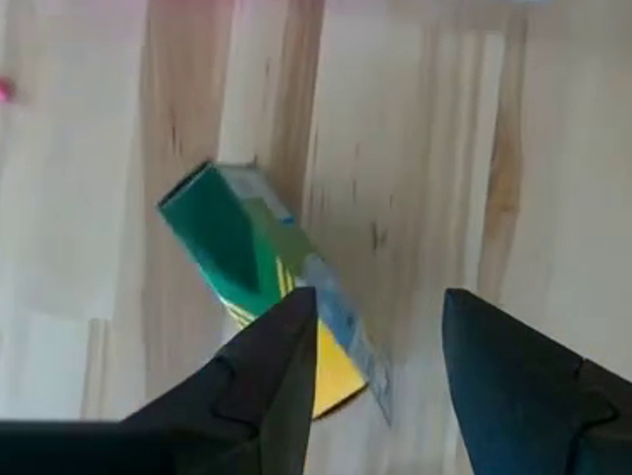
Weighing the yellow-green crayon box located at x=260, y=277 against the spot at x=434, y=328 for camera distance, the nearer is the yellow-green crayon box located at x=260, y=277.
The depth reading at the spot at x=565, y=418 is 0.061 metres.
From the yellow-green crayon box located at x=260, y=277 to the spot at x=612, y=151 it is 0.183 metres.
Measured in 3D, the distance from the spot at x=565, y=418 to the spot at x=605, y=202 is 0.232 metres.
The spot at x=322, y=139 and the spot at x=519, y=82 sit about 0.100 metres from each other.
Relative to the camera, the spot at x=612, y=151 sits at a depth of 0.259 metres.
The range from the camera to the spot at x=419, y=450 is 0.271 metres.
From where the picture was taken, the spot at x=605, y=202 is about 0.260 metres away.
